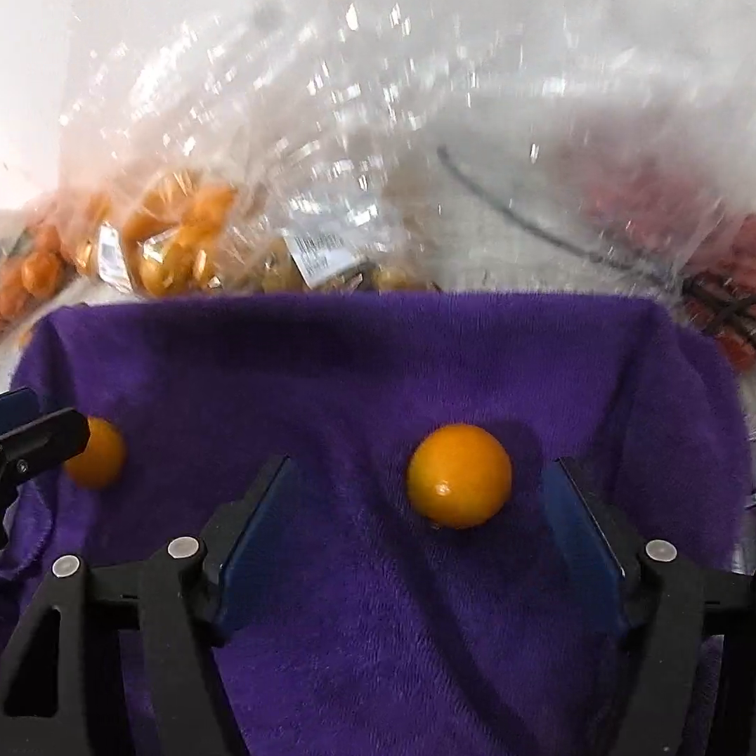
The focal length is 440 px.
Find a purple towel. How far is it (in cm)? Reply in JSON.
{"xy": [404, 651], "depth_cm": 12.0}
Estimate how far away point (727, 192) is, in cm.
19.1
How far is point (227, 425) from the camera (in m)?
0.175
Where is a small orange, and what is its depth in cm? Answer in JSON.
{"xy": [458, 473], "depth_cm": 12.9}
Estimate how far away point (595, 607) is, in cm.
6.9
